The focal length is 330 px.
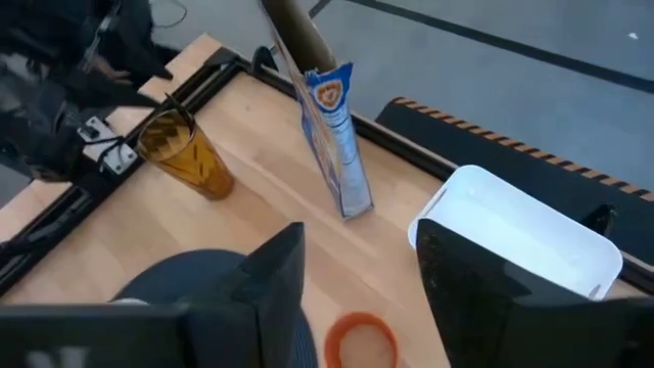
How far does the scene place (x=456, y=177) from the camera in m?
0.431

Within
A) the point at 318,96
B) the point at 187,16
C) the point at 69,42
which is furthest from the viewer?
the point at 187,16

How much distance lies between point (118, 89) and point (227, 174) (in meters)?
0.237

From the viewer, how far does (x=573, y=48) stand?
61.48 inches

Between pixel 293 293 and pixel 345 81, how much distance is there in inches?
8.01

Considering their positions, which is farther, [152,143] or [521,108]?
[521,108]

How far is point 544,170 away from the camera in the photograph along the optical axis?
129.4 cm

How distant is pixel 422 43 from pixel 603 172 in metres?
1.049

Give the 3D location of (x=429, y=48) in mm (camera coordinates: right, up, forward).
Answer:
(559, 725, 1767)

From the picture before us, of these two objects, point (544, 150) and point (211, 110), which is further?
point (544, 150)

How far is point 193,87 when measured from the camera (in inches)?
28.54

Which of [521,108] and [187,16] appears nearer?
[521,108]

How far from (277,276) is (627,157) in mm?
1694

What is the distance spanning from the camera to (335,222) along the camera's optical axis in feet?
1.708

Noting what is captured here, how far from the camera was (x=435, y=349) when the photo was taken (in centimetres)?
41.3

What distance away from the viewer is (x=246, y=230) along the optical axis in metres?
0.548

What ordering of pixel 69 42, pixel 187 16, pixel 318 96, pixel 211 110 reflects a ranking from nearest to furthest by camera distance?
pixel 318 96
pixel 69 42
pixel 211 110
pixel 187 16

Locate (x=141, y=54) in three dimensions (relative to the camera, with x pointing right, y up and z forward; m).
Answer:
(-0.212, 0.149, 0.378)

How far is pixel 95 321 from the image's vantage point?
0.115 feet

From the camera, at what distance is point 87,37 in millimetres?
333

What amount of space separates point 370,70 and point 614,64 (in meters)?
1.105

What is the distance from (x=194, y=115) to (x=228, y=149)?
13.8 cm

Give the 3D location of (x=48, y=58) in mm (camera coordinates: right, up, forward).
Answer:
(-278, 125, 328)
